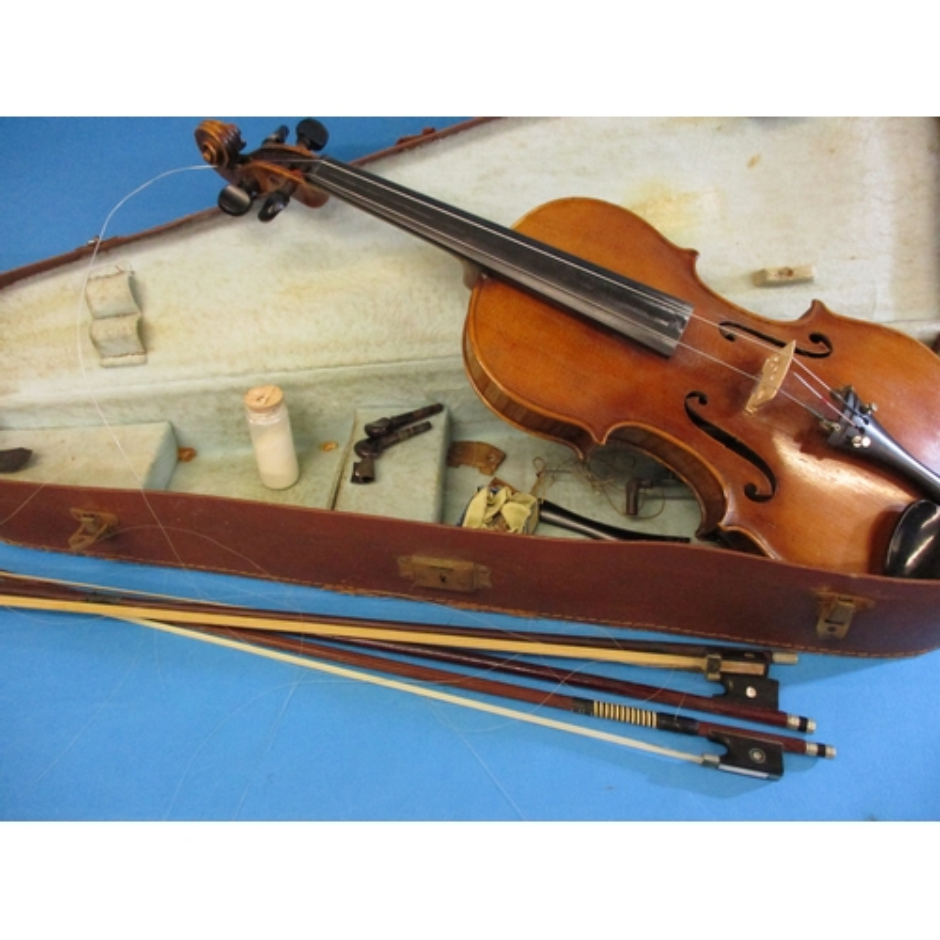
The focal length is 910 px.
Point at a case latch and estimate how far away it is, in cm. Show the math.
Location: (444, 574)
Edges: (399, 566), (489, 581)
Apparent span = sqrt((489 - 399)^2 + (581 - 566)^2) = 91 px
True span ≈ 5.7 cm
Depth = focal length * true span / apparent span = 910 * 5.7 / 91 = 57.0 cm
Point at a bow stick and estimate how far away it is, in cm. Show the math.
Location: (730, 760)
Edges: (143, 625), (831, 754)
Apparent span = sqrt((831 - 143)^2 + (754 - 625)^2) = 700 px
True span ≈ 40.3 cm
Depth = focal length * true span / apparent span = 910 * 40.3 / 700 = 52.4 cm
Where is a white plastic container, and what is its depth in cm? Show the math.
Location: (271, 437)
Edges: (262, 386), (282, 487)
Apparent span = sqrt((282 - 262)^2 + (487 - 386)^2) = 103 px
True span ≈ 7.2 cm
Depth = focal length * true span / apparent span = 910 * 7.2 / 103 = 63.6 cm
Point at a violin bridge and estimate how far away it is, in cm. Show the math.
Location: (771, 376)
Edges: (749, 412), (794, 341)
Apparent span = sqrt((794 - 749)^2 + (412 - 341)^2) = 84 px
True span ≈ 4.9 cm
Depth = focal length * true span / apparent span = 910 * 4.9 / 84 = 53.1 cm
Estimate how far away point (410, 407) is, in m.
0.682
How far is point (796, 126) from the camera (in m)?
0.636
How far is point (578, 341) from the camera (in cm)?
55.7
